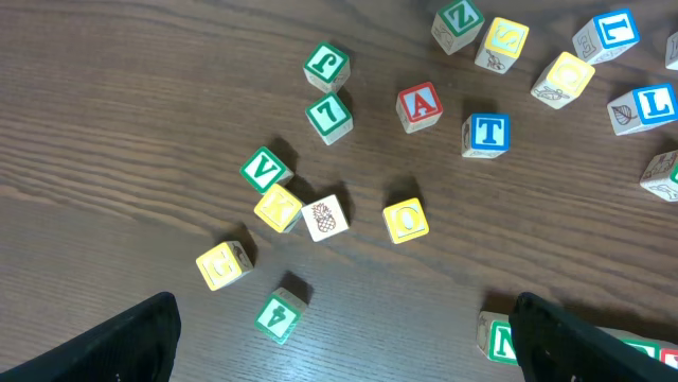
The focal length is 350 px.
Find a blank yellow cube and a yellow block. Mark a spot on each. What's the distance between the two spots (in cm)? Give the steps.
Blank yellow cube: at (225, 264), depth ~ 28.0 cm
Yellow block: at (506, 32), depth ~ 28.6 cm
Offset across the image ~ 30.3 cm
Depth offset = 28.6 - 28.0 = 0.6 cm
Distance = sqrt(offset across the image**2 + depth offset**2) = sqrt(30.3**2 + 0.6**2) = 30.3 cm
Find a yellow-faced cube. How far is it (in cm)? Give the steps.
Pixel: (404, 215)
Edges: (399, 202), (412, 239)
Span in the image = sqrt((412 - 399)**2 + (239 - 202)**2) = 39 px
True span ~ 3.0 cm
Distance = focal length * true span / span in the image = 350 * 3.0 / 39 = 26.9 cm
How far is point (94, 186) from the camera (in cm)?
33.1
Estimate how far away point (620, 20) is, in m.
0.280
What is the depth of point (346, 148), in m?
0.316
